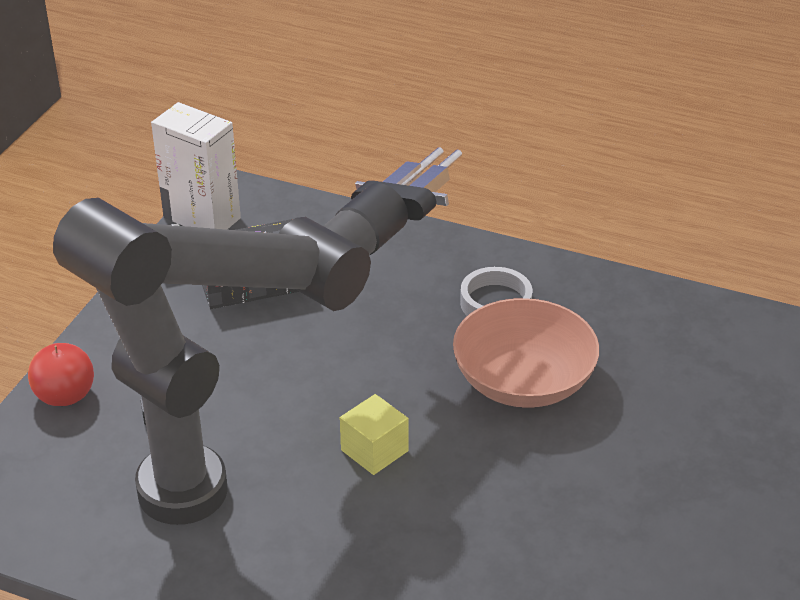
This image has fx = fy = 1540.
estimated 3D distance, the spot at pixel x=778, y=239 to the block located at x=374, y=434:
5.7 feet
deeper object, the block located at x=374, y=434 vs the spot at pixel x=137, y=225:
The block located at x=374, y=434
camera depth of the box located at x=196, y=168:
6.8 feet
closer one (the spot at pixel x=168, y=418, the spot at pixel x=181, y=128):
The spot at pixel x=168, y=418
